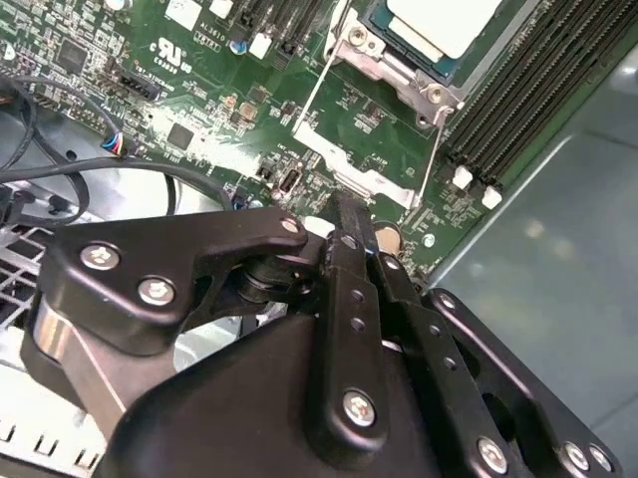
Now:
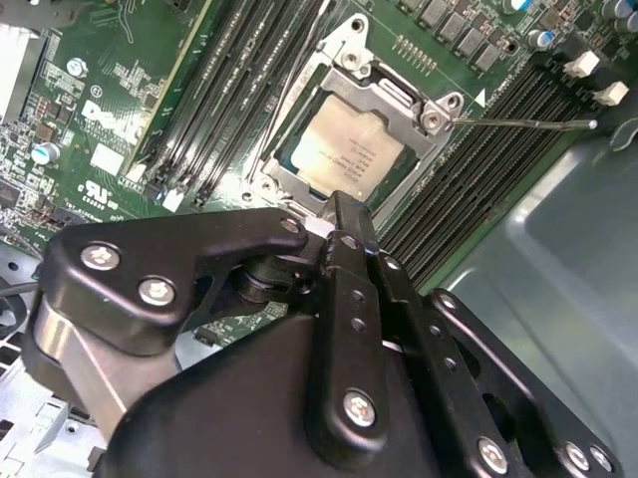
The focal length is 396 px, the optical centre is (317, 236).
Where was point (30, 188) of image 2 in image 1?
[98, 48]
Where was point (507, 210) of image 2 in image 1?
[613, 67]
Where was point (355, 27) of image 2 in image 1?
out of view
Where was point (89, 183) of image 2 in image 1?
[162, 41]
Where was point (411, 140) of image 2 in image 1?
out of view
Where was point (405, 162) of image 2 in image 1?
[506, 9]
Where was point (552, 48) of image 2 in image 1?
out of view
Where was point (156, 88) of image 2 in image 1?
out of view
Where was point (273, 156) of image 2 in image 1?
out of view
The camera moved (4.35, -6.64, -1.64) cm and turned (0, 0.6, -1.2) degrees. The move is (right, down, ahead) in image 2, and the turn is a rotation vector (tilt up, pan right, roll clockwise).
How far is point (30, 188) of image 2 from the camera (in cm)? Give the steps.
Same point in image 1: (98, 48)
Lens distortion: small
Without the rotation = (98, 48) rotated by (0, -0.6, 1.2) degrees = (97, 42)
Parallax in y = 42 − 188 = -146 px
Pixels from centre = 42 − 236 = -194 px
Depth = (focal length × move down − pixels from centre × move ahead) / parallax = (396 × (-6.64) − (-194) × (-1.64)) / (-146) = (-2629.44 − 318.16) / (-146) = -2947.6 / (-146) = 20.2 cm
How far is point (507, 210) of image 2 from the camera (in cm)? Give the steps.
Same point in image 1: (613, 67)
Lens distortion: small
Without the rotation = (613, 67) rotated by (0, -0.6, 1.2) degrees = (610, 74)
Parallax in y = 74 − 210 = -136 px
Pixels from centre = 74 − 236 = -162 px
Depth = (focal length × move down − pixels from centre × move ahead) / parallax = (396 × (-6.64) − (-162) × (-1.64)) / (-136) = (-2629.44 − 265.68) / (-136) = -2895.12 / (-136) = 21.3 cm
